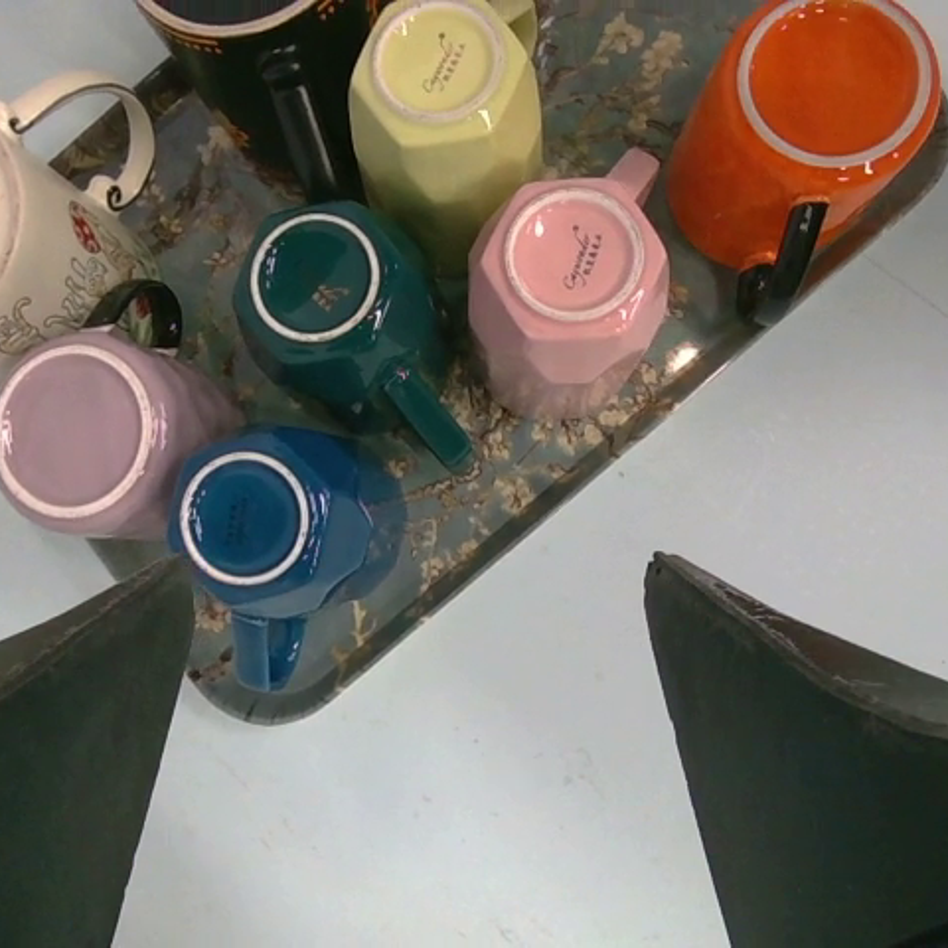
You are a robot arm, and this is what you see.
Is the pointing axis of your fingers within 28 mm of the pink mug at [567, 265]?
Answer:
No.
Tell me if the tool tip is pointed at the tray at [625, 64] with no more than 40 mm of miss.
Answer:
No.
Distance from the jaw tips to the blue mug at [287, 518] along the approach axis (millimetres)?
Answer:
79 mm ahead.
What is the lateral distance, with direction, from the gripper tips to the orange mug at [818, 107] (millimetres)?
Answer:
Something like 151 mm to the right.
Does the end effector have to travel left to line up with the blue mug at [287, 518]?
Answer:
Yes.
